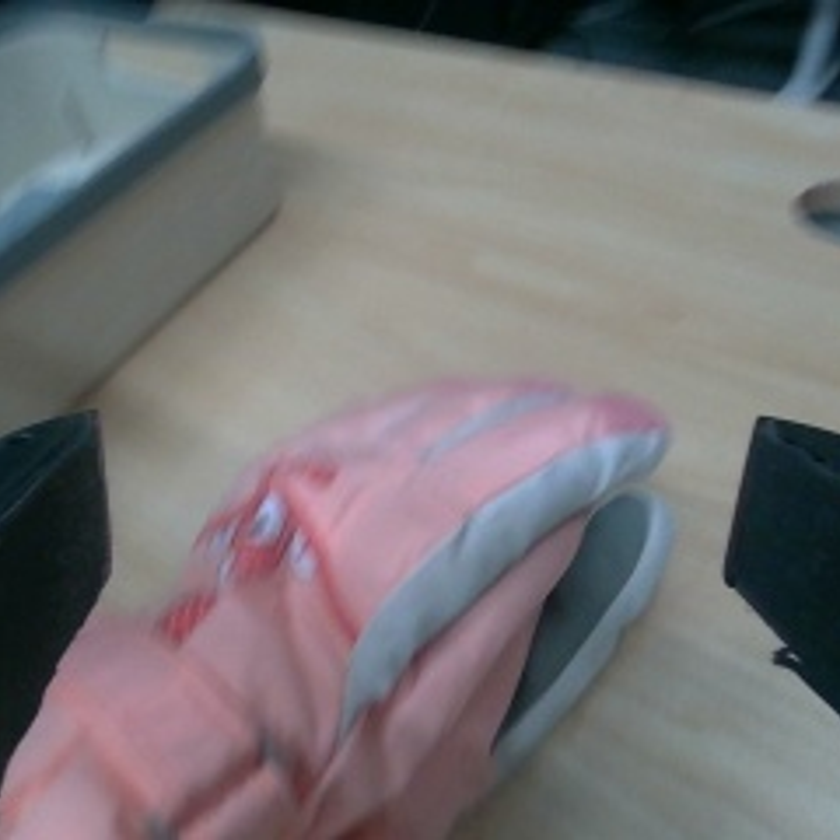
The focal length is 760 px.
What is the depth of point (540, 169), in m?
0.403
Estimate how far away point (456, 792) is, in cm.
17.8
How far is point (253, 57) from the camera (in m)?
0.341
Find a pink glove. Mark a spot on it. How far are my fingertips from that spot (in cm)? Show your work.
Where the fingertips would meet: at (401, 463), depth ≈ 11.2 cm
Pink glove: at (432, 551), depth ≈ 16.4 cm
Forward = object depth - fingertip depth = 16.4 - 11.2 = 5.2 cm
Right of the fingertips ≈ 1.1 cm
Down from the fingertips ≈ 2.2 cm
Total distance = sqrt(forward^2 + right^2 + down^2) = sqrt(5.2^2 + 1.1^2 + 2.2^2) = 5.8 cm
